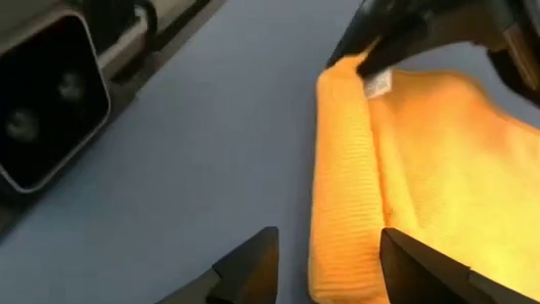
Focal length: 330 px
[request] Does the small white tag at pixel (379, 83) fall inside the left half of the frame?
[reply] No.
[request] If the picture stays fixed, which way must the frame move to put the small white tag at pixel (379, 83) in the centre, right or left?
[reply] Right.
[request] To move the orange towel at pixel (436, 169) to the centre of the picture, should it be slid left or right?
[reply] Left.
